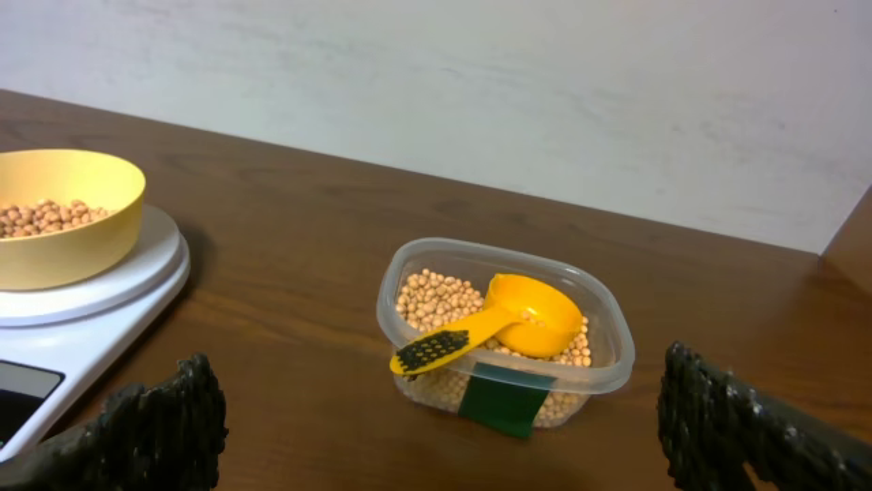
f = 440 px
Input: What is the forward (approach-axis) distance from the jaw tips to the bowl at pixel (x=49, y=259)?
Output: The bowl at pixel (x=49, y=259) is 14.7 cm ahead.
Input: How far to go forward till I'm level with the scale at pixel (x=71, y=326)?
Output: 14.6 cm or so.
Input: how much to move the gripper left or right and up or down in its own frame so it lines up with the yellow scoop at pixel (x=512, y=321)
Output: To line the gripper up with the yellow scoop at pixel (x=512, y=321) in its own frame, it should move 4.7 cm right and 7.8 cm down.
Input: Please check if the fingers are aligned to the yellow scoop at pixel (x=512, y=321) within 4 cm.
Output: no
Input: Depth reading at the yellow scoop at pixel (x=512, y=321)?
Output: The yellow scoop at pixel (x=512, y=321) sits about 26.0 cm away.
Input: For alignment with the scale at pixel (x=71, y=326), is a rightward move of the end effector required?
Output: no
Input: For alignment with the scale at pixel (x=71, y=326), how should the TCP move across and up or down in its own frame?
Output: The sideways and vertical offset from the gripper's axis to the scale at pixel (x=71, y=326) is 21.8 cm left and 8.4 cm down.
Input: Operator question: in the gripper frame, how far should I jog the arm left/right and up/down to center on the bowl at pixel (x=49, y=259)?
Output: Aligning the claw with the bowl at pixel (x=49, y=259) in the gripper's own frame takes 21.6 cm left and 4.0 cm down.
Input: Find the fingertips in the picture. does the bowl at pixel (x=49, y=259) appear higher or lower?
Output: In the picture, the bowl at pixel (x=49, y=259) appears higher than the fingertips.
